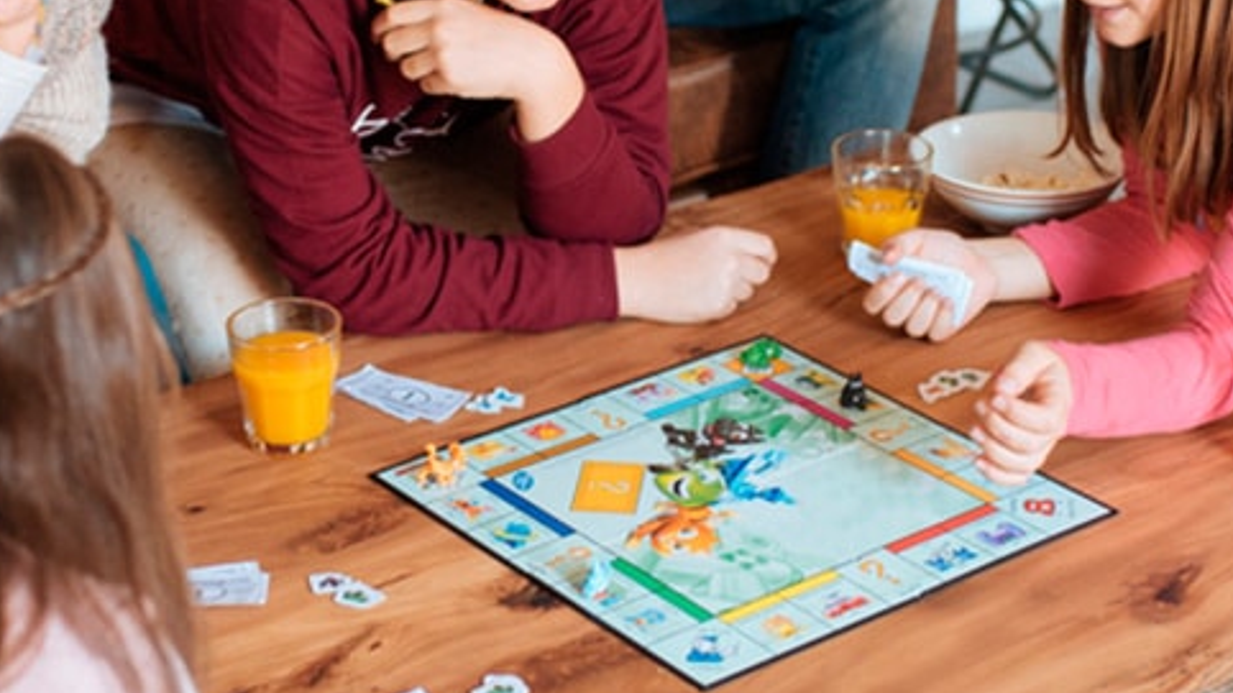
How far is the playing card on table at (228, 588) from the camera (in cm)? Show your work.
Edges: (190, 587), (270, 582)
Actual span ≈ 5.7 cm
Span in the image = sqrt((270 - 190)^2 + (587 - 582)^2) = 80 px
Focal length ≈ 2490 px
Depth = focal length * actual span / span in the image = 2490 * 5.7 / 80 = 177.4 cm
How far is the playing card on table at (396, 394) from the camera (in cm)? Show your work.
Edges: (338, 379), (458, 413)
Actual span ≈ 10.4 cm
Span in the image = sqrt((458 - 338)^2 + (413 - 379)^2) = 125 px
Depth = focal length * actual span / span in the image = 2490 * 10.4 / 125 = 207.2 cm
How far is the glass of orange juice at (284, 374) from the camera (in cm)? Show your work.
Edges: (284, 296), (284, 453)
Actual span ≈ 12.4 cm
Span in the image = 453 - 296 = 157 px
Depth = focal length * actual span / span in the image = 2490 * 12.4 / 157 = 196.7 cm
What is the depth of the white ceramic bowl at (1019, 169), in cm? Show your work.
Edges: (940, 199), (1115, 163)
Actual span ≈ 17.5 cm
Span in the image = sqrt((1115 - 940)^2 + (199 - 163)^2) = 179 px
Depth = focal length * actual span / span in the image = 2490 * 17.5 / 179 = 243.4 cm
